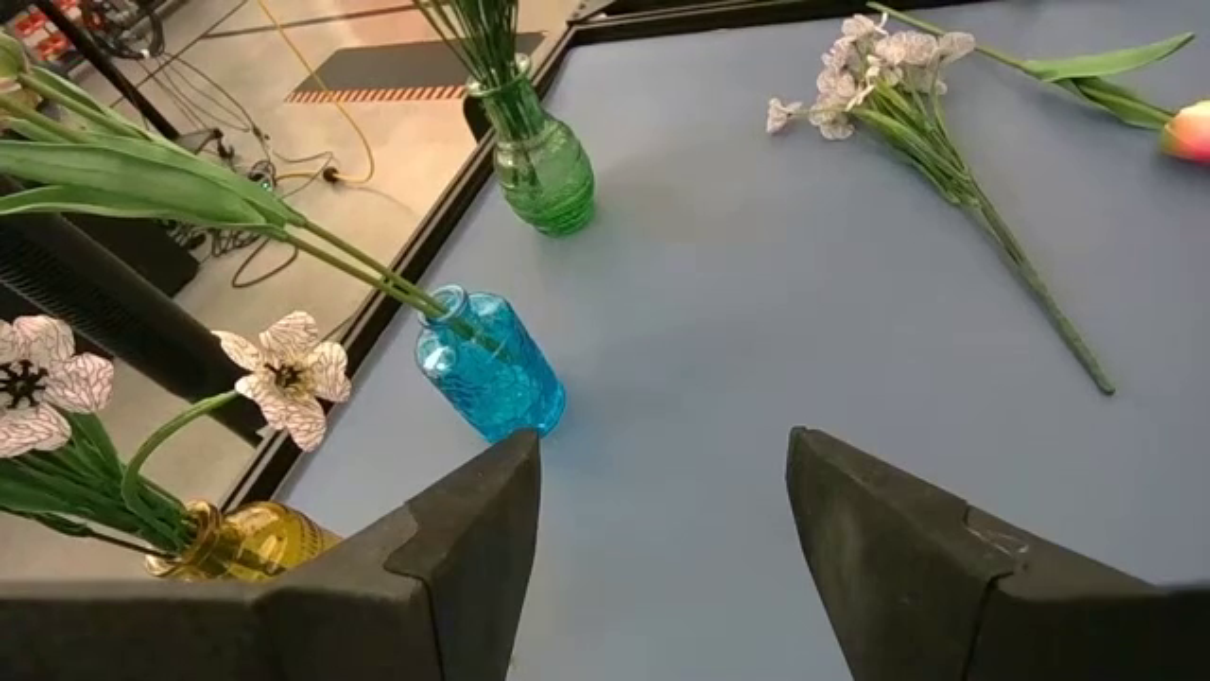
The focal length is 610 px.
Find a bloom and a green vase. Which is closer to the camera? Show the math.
Bloom: at (295, 366), depth: about 24.7 cm
Green vase: at (543, 169), depth: about 46.2 cm
Comparison: 24.7 < 46.2
Answer: bloom
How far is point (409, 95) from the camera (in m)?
2.805
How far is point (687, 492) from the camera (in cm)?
33.8
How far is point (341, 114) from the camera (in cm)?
291.2
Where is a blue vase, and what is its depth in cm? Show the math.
Position in the image: (481, 360)
Opposite edges: (449, 399), (525, 332)
Size in the image = sqrt((525 - 449)^2 + (399 - 332)^2) = 101 px
True size: about 5.8 cm
Depth = focal length * true size / size in the image = 610 * 5.8 / 101 = 35.0 cm
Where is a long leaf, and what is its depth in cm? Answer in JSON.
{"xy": [1123, 59], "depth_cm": 39.7}
